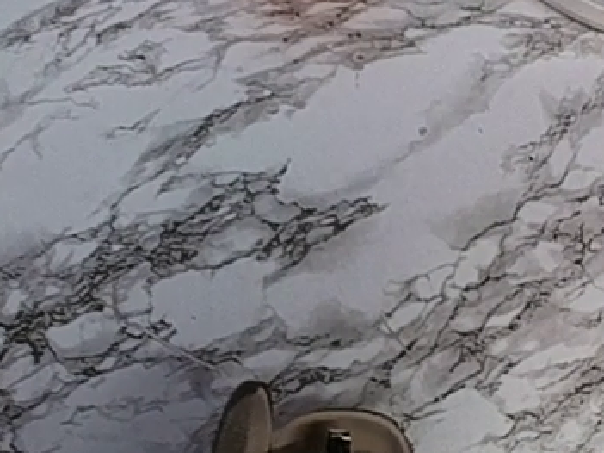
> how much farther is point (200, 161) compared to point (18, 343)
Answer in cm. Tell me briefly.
By about 4.7 cm.
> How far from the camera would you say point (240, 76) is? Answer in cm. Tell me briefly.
Close to 35.1 cm.
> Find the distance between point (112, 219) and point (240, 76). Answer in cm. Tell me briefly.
The distance is about 11.7 cm.
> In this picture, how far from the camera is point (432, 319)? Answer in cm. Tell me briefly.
Maybe 26.8 cm.
